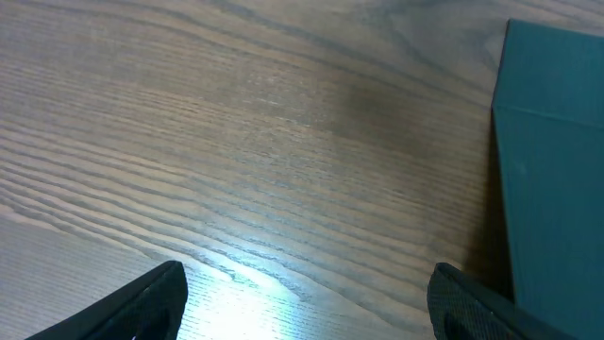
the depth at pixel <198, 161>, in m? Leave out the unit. 0.265
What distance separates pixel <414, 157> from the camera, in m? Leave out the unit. 0.259
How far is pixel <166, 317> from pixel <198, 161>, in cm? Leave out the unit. 19.5
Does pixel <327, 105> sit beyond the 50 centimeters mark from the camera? no
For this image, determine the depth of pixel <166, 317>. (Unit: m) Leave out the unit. 0.084
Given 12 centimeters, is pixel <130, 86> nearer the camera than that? no
